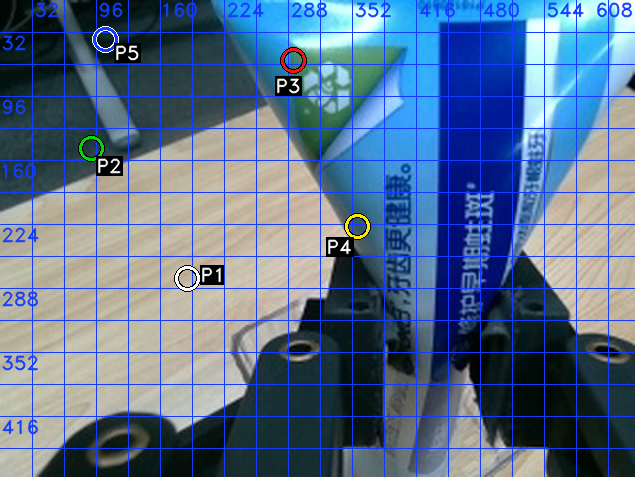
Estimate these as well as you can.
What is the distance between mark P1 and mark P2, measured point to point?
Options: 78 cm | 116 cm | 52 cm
116 cm
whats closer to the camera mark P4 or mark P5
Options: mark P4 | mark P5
mark P4
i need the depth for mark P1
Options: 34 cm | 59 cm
34 cm
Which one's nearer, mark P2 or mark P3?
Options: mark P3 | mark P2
mark P3
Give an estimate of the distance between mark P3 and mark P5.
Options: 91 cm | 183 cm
183 cm
